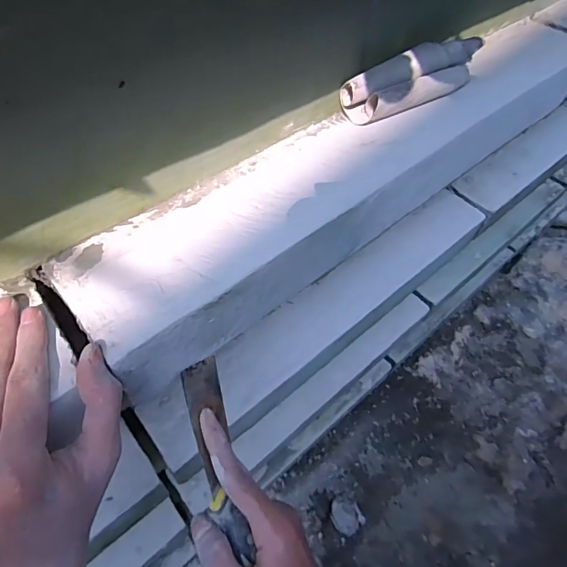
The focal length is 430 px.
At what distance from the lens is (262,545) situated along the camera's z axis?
288 millimetres

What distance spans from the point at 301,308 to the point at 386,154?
0.289 m

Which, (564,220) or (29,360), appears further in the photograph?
(564,220)

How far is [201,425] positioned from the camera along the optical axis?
0.965 feet

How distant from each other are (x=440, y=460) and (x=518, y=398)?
0.436m

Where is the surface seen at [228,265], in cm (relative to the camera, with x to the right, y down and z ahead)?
(-3.6, -1.2, 26.9)

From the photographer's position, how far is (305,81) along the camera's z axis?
0.320m

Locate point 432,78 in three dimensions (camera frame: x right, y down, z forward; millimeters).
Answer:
(130, -182, 371)

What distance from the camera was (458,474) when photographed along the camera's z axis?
158.8 cm

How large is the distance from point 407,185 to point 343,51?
0.120m

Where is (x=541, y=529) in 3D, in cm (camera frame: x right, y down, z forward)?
(82.8, 78.9, 152.3)

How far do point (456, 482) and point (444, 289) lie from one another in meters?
0.915

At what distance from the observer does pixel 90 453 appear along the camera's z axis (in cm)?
22.3

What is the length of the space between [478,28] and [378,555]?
1479 millimetres

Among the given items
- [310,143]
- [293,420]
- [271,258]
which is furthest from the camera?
[293,420]

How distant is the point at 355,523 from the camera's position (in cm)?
142.6

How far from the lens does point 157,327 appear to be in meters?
0.244

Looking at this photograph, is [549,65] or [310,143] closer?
[310,143]

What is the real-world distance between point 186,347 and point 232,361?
268mm

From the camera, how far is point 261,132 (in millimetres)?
324

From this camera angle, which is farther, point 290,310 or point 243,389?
point 290,310

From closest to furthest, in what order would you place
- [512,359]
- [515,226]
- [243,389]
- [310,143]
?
[310,143] → [243,389] → [515,226] → [512,359]

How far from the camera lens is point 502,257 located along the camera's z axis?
145.3cm
